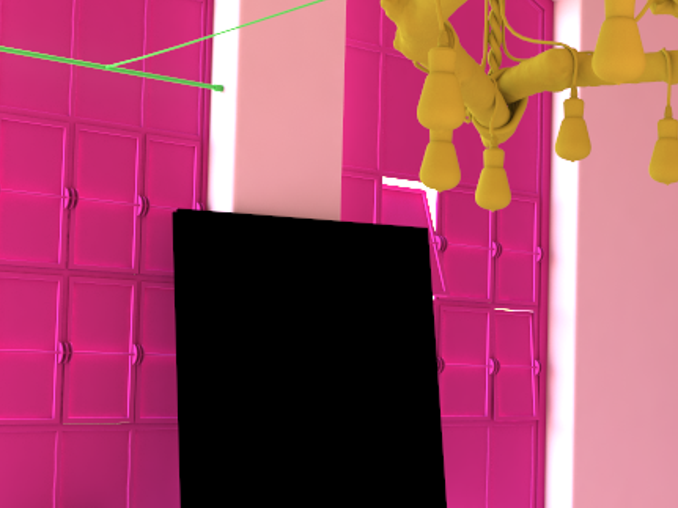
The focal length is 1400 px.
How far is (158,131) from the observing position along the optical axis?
5.82 meters

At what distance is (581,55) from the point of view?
12.8 feet

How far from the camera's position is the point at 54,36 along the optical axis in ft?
18.3

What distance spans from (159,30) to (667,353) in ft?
10.7

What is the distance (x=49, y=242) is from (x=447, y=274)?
2.04m

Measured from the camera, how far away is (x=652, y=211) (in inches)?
290

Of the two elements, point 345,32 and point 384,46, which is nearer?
point 345,32

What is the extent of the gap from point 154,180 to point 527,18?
2.38m

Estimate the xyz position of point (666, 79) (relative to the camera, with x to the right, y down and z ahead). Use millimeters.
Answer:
(885, -475, 3719)

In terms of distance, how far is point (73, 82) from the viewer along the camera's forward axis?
560cm

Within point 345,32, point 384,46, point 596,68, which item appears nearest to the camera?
point 596,68

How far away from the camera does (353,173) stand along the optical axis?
21.0ft

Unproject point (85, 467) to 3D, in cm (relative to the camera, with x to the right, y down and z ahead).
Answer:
(-98, 83, 556)

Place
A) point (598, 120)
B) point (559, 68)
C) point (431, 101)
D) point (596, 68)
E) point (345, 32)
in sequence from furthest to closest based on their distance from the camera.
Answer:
point (598, 120), point (345, 32), point (559, 68), point (431, 101), point (596, 68)

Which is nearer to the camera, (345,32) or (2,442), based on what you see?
(2,442)

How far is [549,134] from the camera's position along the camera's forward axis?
23.6 feet

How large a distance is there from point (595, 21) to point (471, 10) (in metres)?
0.71

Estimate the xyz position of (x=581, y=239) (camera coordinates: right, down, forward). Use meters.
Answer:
(1.23, -0.07, 7.02)

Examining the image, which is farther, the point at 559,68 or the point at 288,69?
the point at 288,69

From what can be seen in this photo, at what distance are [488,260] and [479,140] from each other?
596 millimetres

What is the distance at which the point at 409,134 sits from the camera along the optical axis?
6.65 metres

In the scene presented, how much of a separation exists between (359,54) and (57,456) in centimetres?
229

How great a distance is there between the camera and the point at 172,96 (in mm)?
5875
